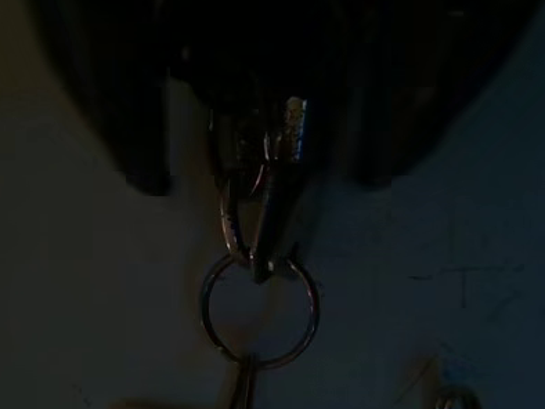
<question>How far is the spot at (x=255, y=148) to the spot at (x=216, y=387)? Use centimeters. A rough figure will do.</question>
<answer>5 centimeters</answer>
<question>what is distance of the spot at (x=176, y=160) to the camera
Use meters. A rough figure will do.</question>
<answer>0.11 meters</answer>
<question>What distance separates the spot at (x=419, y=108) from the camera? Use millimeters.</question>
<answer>82 millimeters</answer>
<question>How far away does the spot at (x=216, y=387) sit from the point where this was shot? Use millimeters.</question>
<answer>115 millimeters</answer>
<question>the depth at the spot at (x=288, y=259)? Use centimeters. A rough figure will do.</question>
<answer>11 centimeters</answer>
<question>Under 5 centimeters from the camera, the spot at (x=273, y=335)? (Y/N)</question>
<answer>N</answer>
